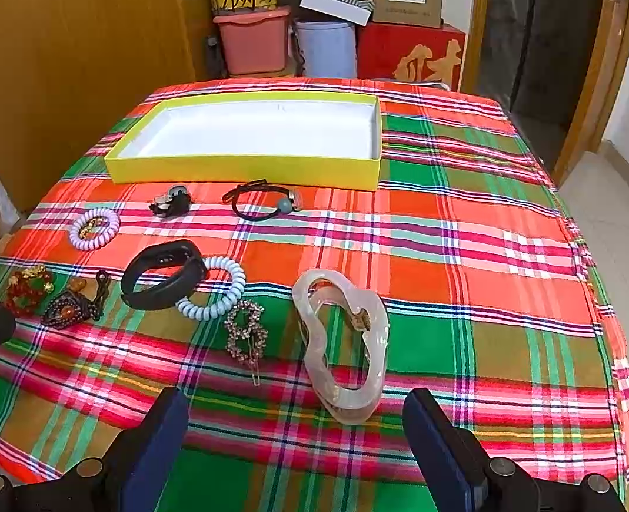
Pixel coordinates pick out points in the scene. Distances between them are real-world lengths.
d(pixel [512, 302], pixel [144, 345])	0.261 m.
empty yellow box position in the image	[237, 167]
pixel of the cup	Not visible.
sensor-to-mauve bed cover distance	Not in this picture.
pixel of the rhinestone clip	[246, 335]
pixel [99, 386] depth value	0.194 m.
